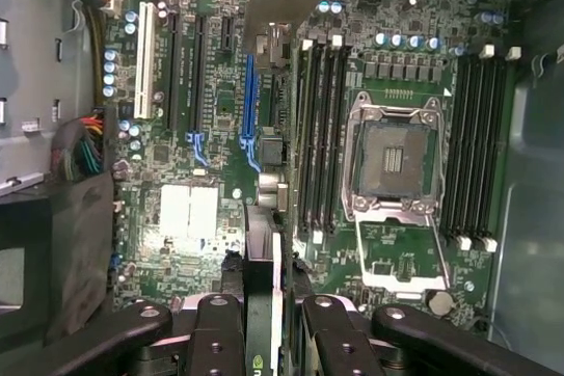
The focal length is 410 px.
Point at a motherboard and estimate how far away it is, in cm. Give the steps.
Position in the image: (384, 112)
Endpoints: (118, 113), (506, 139)
Size in pixels = √((506 − 118)² + (139 − 113)²) = 389 px
Actual size ≈ 30.5 cm
Depth = focal length × actual size ÷ size in pixels = 410 × 30.5 ÷ 389 = 32.1 cm
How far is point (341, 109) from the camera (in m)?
0.32
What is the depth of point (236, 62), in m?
0.32
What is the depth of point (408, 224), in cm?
32.6
